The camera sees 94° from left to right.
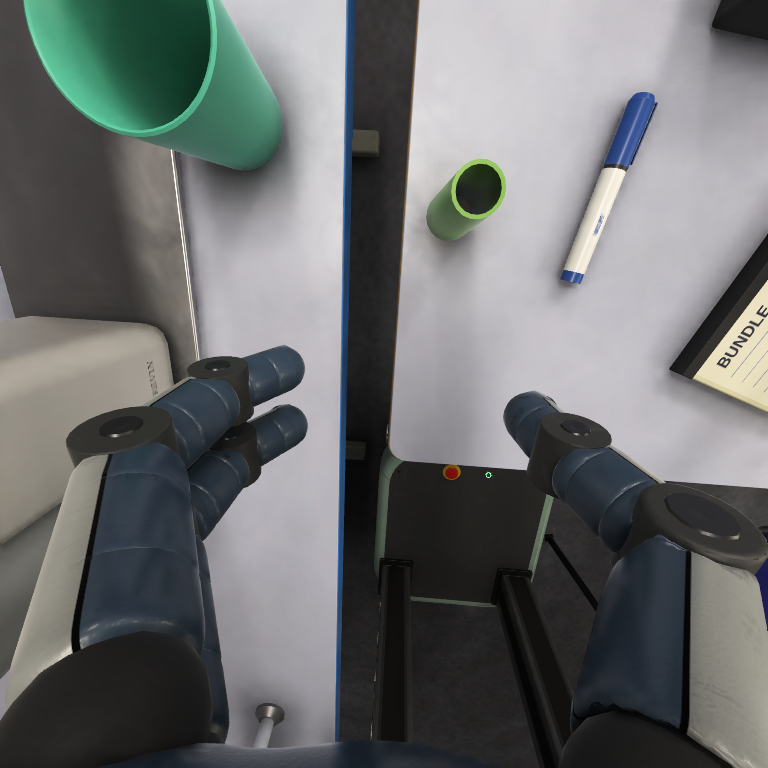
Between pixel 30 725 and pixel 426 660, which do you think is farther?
pixel 426 660

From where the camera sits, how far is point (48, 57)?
0.176 m

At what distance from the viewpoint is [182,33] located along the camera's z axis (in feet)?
0.769

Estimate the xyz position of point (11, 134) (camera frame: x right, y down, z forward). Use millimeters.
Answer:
(-307, -205, 296)

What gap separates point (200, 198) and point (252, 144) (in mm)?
88

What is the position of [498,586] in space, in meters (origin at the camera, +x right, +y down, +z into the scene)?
(0.340, 0.602, 1.068)

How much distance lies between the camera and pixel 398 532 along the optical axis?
1.039 m

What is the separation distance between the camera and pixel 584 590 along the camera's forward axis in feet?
3.591

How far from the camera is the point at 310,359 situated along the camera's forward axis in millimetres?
355

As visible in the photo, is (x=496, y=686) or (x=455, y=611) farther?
(x=496, y=686)

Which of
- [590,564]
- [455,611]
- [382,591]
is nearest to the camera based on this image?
[382,591]

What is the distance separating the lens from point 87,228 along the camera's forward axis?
317mm

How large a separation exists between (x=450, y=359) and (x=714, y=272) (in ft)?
0.773

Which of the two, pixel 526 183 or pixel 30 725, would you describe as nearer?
pixel 30 725

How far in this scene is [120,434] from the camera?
0.226ft

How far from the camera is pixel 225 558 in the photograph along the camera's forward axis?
0.446 meters

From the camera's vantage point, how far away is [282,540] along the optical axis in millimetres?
432

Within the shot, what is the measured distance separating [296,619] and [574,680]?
1.762 m

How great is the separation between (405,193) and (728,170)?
256 mm

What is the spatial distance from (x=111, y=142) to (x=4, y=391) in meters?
0.223

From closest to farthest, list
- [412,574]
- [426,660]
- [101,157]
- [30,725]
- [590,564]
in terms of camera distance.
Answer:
[30,725]
[101,157]
[412,574]
[590,564]
[426,660]

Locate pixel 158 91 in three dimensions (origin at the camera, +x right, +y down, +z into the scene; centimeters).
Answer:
(-15.5, -20.1, 24.7)

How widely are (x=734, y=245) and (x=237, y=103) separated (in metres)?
0.394
